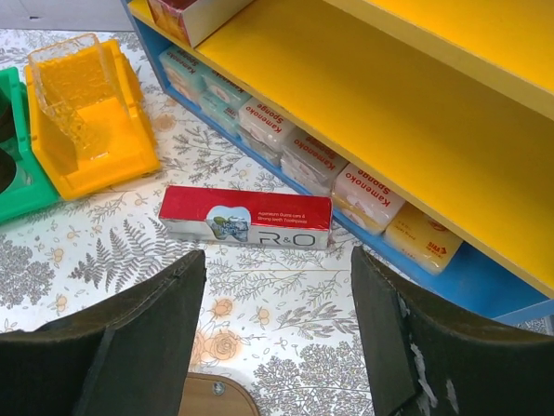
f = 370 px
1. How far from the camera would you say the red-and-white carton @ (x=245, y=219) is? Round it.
39 centimetres.
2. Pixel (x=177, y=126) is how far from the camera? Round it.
51 centimetres.
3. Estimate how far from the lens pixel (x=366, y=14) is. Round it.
19 centimetres.
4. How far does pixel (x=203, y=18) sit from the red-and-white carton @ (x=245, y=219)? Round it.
20 centimetres.
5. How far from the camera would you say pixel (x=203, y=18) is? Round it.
35 centimetres.
